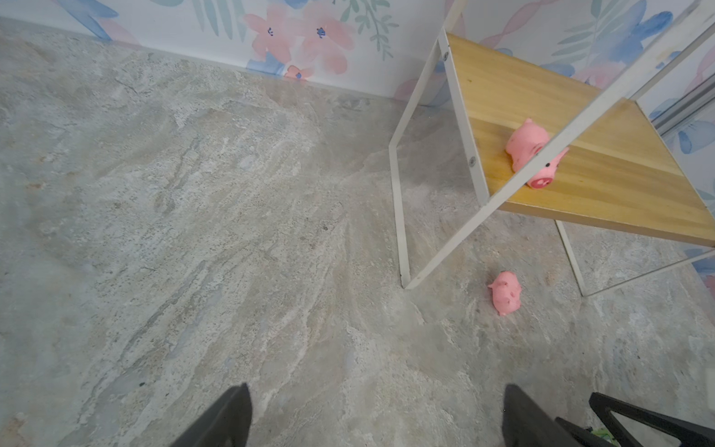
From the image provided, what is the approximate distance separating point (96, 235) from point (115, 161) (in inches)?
3.06

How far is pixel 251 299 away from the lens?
295 millimetres

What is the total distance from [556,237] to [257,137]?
0.456 meters

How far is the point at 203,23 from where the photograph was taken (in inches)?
16.05

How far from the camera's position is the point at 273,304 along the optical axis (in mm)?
298

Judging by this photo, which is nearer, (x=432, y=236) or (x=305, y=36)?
(x=432, y=236)

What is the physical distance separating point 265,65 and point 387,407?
17.54 inches

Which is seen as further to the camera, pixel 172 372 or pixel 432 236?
pixel 432 236

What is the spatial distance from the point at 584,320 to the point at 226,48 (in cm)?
59.9

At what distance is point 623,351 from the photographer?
393mm

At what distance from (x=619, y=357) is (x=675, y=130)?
1.792 ft

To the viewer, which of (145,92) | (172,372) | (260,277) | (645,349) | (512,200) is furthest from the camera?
(645,349)

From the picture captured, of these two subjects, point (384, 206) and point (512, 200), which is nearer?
point (512, 200)

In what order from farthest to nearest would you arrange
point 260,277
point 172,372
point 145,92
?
point 145,92 → point 260,277 → point 172,372

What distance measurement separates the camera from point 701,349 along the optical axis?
1.443 feet

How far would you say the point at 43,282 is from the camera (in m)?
0.258

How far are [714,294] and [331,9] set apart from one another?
841 mm

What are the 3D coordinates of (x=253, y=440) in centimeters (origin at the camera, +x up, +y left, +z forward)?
(-16.0, 8.1, 24.5)

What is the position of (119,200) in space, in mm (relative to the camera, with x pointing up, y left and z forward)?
(21, 224, 305)

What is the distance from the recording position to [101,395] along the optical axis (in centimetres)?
23.5

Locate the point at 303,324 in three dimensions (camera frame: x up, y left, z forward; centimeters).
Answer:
(-9.0, 5.1, 29.7)

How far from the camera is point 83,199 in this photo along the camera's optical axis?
0.973ft

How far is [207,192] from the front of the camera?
1.093 ft
